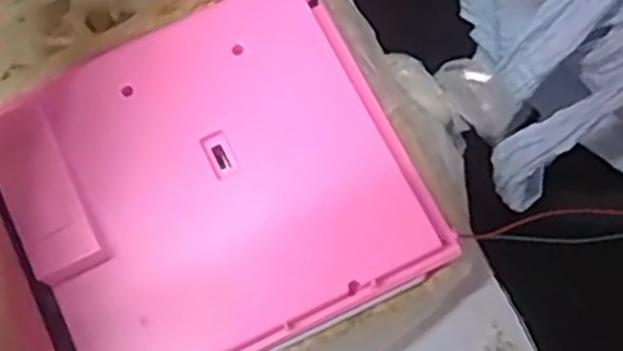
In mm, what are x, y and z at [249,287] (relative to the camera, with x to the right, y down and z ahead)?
(-22, 39, 262)

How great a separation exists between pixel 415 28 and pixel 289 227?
0.598ft

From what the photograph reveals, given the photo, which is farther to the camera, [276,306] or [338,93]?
[338,93]

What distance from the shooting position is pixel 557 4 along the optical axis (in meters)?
0.289

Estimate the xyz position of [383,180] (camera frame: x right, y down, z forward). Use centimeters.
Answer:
(2.6, 0.2, 27.8)

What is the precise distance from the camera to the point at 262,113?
282 mm

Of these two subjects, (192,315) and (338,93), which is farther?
(338,93)

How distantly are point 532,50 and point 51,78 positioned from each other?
0.189m

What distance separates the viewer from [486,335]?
0.324 m

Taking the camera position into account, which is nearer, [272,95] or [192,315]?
[192,315]

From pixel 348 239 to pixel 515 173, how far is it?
0.319 ft

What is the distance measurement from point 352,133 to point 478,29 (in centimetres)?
14.5

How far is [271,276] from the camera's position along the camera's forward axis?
264mm

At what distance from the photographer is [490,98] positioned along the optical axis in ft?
1.005

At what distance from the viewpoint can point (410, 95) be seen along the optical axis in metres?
0.321

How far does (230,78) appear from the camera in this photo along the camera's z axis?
284 mm

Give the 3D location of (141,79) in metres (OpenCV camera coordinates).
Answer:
(-0.065, -0.037, 0.282)

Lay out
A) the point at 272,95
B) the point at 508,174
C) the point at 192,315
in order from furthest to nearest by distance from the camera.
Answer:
the point at 508,174
the point at 272,95
the point at 192,315

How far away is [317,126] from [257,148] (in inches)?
0.95

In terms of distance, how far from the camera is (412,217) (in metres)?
0.274

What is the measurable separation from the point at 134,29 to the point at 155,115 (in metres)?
0.047

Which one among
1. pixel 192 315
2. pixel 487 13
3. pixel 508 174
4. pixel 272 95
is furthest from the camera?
pixel 487 13

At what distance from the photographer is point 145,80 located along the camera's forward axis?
28.2 cm
